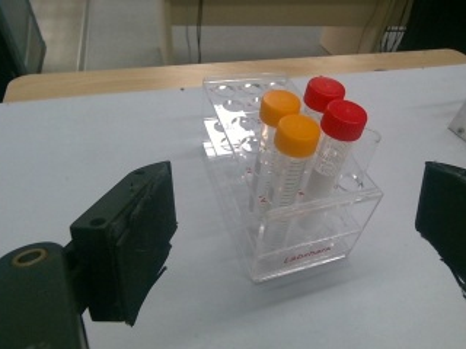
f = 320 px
1. What distance separates the orange cap at pixel (296, 137) from the camera? Tell me briefly.
I'd estimate 0.144 metres.
2. Wider than 0.03 metres? I mean the orange cap at pixel (296, 137). True or false?
false
